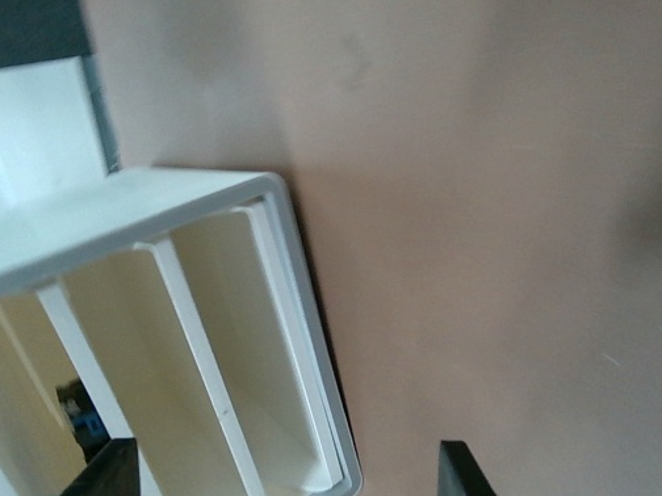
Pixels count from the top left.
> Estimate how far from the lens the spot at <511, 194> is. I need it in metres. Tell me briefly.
I'd say 0.202 m.
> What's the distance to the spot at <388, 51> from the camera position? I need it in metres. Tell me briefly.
0.231 m, roughly.
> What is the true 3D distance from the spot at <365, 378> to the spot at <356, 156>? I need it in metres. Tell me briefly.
0.165 m
